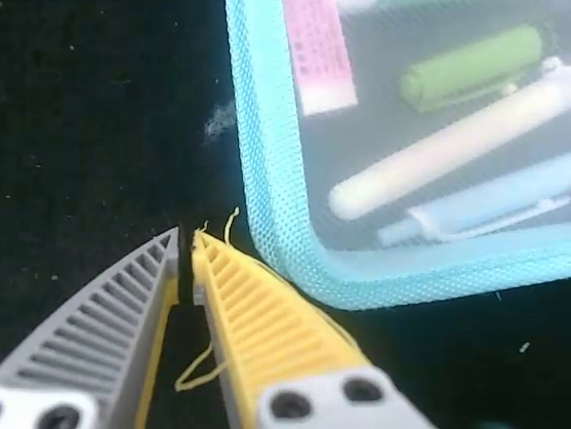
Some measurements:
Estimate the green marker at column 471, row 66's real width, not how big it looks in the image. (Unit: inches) 0.6 in
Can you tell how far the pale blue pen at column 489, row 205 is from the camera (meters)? 0.141 m
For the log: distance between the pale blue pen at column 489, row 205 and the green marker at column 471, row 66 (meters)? 0.043 m
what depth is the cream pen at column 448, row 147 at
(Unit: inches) 5.6 in
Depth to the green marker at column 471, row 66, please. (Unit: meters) 0.144 m
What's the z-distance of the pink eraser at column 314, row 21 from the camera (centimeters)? 13.9 cm
